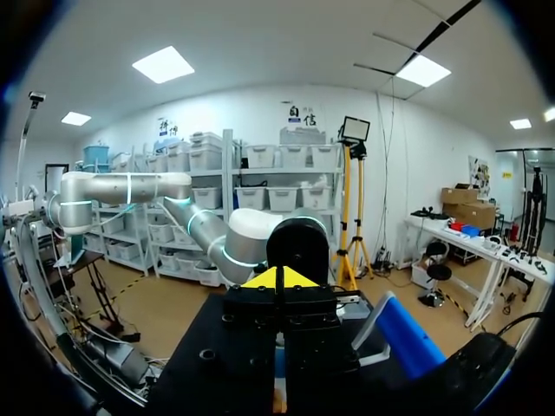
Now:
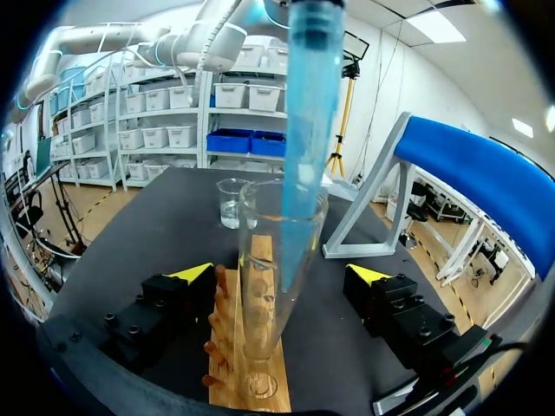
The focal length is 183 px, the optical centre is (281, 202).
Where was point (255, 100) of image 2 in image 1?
[275, 201]
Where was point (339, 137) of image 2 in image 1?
[357, 221]
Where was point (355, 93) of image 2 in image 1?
[366, 172]
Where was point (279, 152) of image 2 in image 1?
hidden
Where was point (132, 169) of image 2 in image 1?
[163, 259]
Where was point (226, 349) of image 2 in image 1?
out of view
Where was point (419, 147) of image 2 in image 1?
[388, 325]
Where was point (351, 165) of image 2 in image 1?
[373, 240]
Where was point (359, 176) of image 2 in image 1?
[382, 249]
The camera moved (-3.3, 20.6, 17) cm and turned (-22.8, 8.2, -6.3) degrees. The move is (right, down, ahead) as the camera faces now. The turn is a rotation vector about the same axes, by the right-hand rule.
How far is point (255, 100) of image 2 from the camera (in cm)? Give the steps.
In image 1: (275, 201)
Lens distortion: too large to triangulate
Estimated depth ≈ 139.9 cm
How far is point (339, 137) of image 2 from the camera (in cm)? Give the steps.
In image 1: (357, 221)
Lens distortion: too large to triangulate
Estimated depth ≈ 177.5 cm
